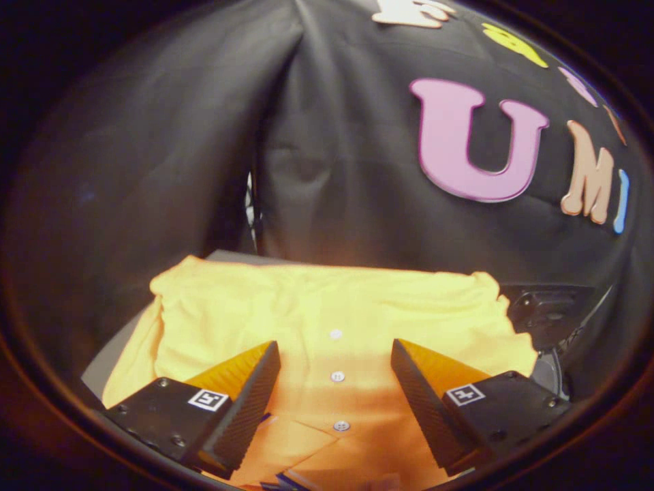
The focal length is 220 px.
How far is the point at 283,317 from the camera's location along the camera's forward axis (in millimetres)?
189

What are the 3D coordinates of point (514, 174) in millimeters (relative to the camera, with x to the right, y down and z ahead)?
(397, -182, 326)

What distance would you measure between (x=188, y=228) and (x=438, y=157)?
489 millimetres

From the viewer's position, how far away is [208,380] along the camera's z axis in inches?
3.17

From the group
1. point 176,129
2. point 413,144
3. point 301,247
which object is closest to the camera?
point 176,129

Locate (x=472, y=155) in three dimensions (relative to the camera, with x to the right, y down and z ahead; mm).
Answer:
(293, -216, 351)

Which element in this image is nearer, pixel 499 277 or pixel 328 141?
pixel 328 141

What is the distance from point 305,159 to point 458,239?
15.81 inches

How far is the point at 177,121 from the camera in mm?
223

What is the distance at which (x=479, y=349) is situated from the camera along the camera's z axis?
0.445 feet

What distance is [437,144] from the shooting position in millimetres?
366

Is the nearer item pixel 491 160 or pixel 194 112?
pixel 194 112

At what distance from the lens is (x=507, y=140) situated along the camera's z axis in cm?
29.4

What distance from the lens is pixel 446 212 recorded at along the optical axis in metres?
0.439

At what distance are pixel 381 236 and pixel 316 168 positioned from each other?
0.236 m

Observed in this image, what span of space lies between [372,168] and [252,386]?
1.510ft

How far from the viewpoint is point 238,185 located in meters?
0.393
